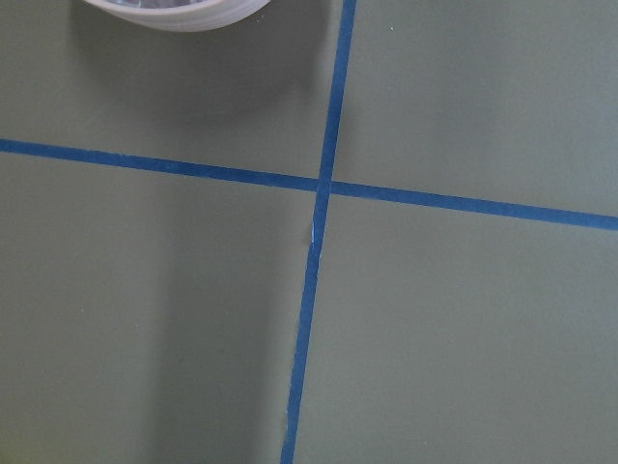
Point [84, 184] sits 35.5 cm from the camera.
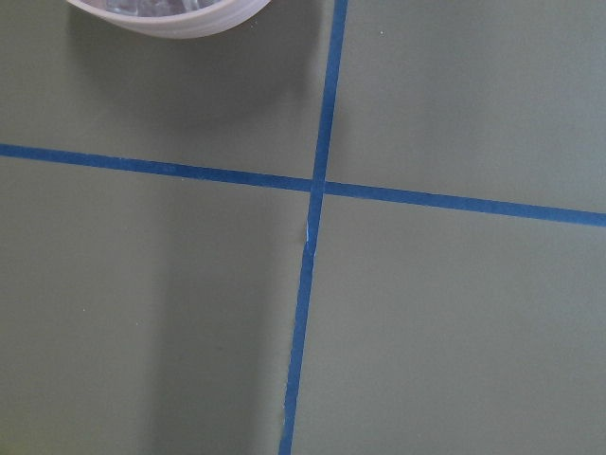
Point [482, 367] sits 34.5 cm from the camera.
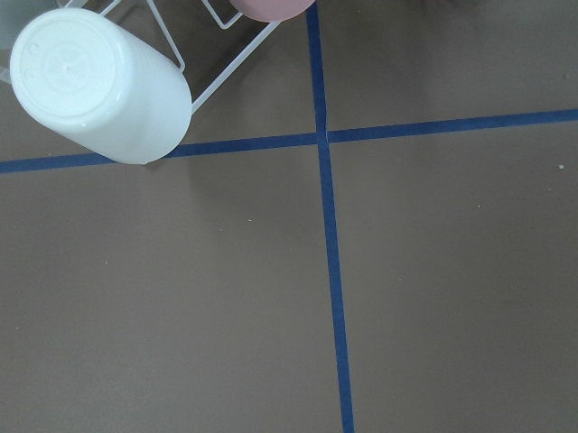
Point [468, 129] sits 35.0 cm from the camera.
